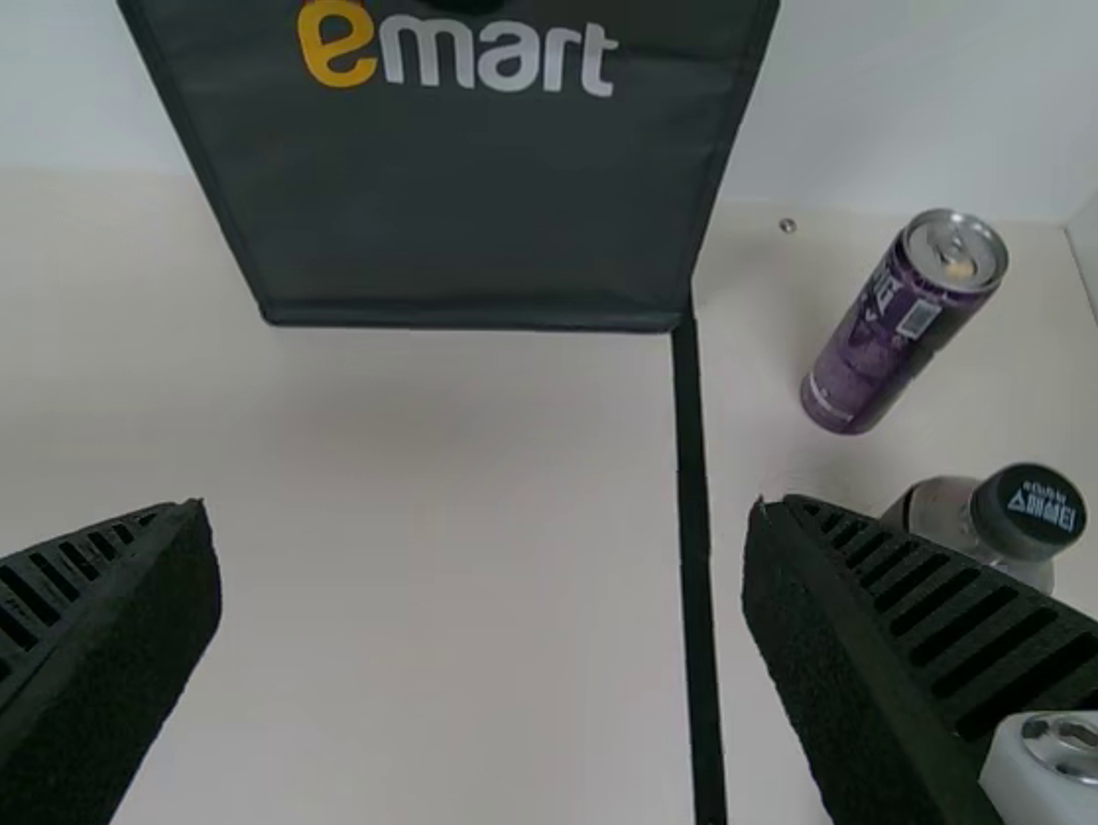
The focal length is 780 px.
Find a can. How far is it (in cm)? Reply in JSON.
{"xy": [890, 331], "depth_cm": 42.4}
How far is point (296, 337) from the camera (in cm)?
53.7
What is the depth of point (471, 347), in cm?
53.9
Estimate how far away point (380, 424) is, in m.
0.51
